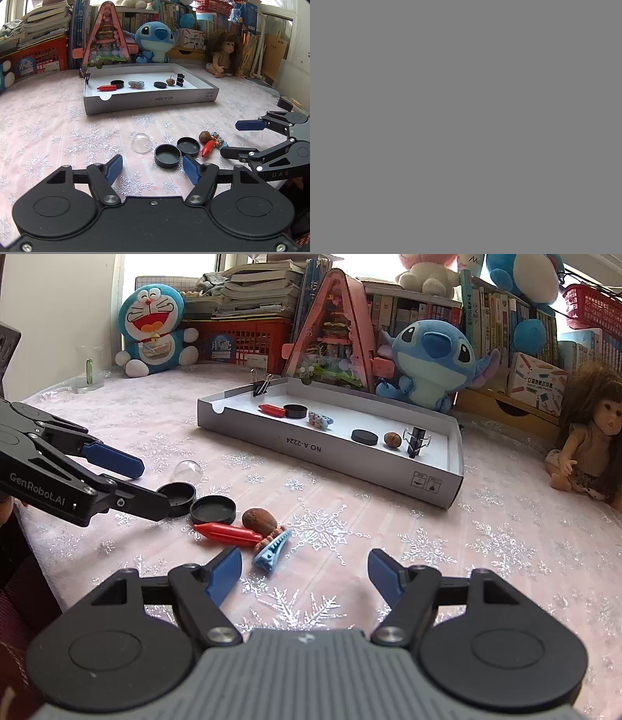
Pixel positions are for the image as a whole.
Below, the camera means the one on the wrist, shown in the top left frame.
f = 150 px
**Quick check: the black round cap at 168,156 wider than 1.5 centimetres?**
yep

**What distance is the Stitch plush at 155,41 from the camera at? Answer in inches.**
17.1 inches

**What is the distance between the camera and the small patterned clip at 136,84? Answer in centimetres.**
33.6 centimetres

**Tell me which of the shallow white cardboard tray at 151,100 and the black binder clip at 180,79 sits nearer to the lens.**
the shallow white cardboard tray

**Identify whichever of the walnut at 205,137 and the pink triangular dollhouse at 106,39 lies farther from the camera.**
the pink triangular dollhouse

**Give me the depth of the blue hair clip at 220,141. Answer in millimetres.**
205 millimetres

